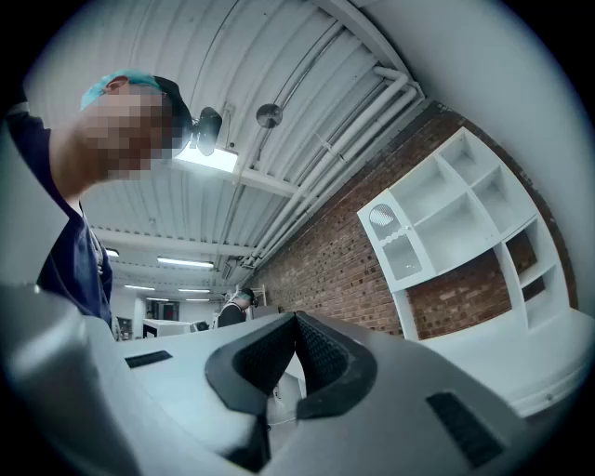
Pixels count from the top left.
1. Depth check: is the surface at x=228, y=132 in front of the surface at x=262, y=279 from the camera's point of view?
yes
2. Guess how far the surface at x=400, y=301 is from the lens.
0.76 meters
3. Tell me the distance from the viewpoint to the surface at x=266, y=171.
1.64 meters
